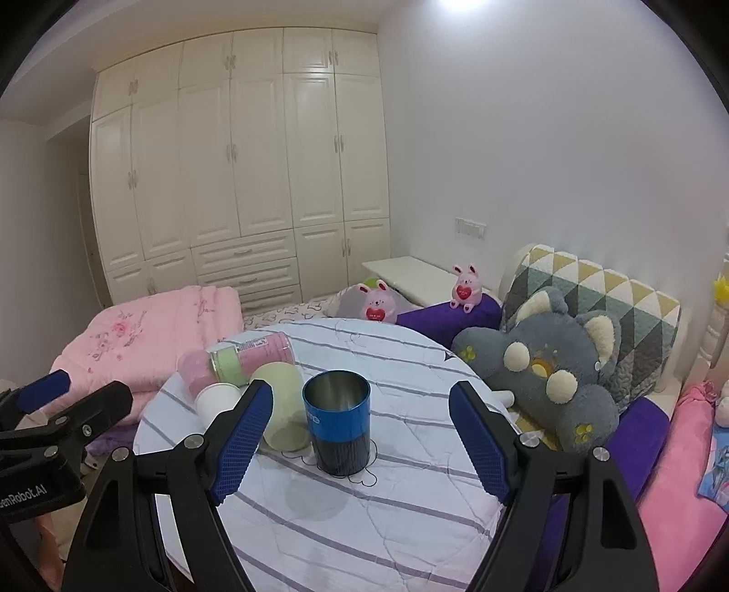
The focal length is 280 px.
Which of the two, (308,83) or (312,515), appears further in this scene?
(308,83)

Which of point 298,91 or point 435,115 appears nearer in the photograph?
point 435,115

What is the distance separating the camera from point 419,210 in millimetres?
1812

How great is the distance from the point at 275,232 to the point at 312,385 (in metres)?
1.890

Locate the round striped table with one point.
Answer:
[387, 514]

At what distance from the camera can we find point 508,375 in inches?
29.81

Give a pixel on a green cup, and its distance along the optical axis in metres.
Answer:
[283, 410], 0.304 metres

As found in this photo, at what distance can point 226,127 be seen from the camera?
4.924 feet

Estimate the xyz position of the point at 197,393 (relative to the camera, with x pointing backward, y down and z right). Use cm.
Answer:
(-37.8, 12.8, -25.5)

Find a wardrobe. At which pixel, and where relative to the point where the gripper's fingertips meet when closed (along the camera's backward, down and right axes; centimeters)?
(237, 173), offset (-154.7, -101.7, -85.8)

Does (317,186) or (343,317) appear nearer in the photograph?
(343,317)

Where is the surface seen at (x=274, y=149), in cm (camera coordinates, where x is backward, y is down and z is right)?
(-170.1, -116.6, -60.4)

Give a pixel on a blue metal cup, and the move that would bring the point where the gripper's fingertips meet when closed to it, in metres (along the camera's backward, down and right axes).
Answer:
(338, 423), offset (-0.113, 0.065, -0.020)

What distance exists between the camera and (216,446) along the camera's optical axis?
0.071 m

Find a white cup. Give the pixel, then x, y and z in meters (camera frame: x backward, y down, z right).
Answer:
[213,401], at (-0.310, 0.113, -0.184)

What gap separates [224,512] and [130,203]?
2.170 meters

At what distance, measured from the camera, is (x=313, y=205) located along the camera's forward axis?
6.509ft

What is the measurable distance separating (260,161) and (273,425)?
1.949 m

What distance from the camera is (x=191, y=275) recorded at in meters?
1.816

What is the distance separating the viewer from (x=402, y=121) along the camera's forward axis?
1.668 m

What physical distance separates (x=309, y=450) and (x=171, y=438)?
0.211 meters
